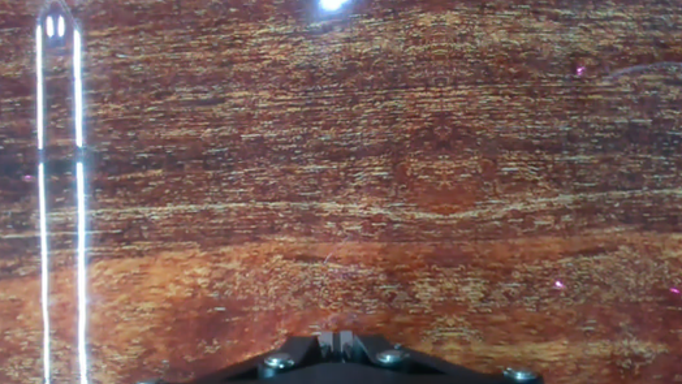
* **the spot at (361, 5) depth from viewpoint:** 26.8 cm
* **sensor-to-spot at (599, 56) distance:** 26.3 cm
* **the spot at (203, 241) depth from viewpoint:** 26.8 cm
